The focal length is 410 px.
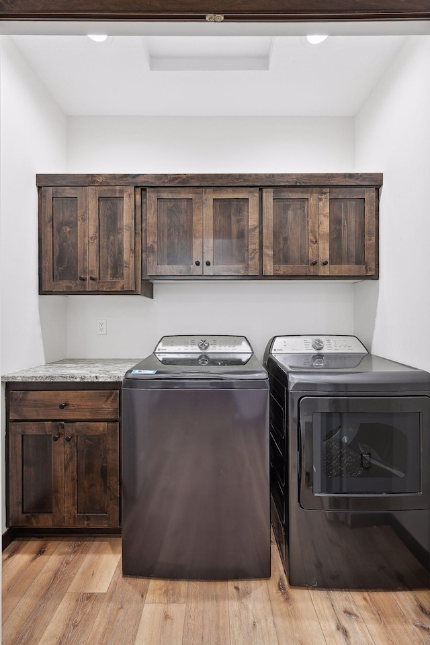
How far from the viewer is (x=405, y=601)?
174 cm

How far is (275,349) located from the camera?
252 cm

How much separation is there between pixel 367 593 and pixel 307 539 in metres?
0.35

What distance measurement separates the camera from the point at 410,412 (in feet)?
5.98

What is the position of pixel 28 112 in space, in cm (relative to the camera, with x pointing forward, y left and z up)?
(233, 107, 121)

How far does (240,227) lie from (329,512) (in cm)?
163

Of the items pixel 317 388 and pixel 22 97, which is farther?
pixel 22 97

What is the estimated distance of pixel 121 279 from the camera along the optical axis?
249 cm

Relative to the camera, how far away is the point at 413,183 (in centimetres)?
201

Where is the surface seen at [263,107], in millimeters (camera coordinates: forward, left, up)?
(2730, -328, 1449)

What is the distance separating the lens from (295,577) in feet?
5.98

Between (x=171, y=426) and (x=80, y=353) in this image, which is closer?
(x=171, y=426)

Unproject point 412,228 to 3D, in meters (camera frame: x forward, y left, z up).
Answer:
(2.04, -0.99, 0.47)

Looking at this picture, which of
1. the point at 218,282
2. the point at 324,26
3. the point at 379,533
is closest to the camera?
the point at 324,26

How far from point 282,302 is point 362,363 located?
32.9 inches

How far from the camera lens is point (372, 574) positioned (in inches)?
71.5

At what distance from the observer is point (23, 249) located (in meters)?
2.31

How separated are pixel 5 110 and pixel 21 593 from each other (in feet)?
7.59

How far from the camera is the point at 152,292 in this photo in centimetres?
284

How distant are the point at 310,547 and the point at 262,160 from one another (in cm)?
237

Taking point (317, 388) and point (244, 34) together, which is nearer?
point (244, 34)

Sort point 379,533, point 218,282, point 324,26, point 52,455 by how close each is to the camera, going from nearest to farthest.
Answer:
point 324,26
point 379,533
point 52,455
point 218,282

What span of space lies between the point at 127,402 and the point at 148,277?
89 cm
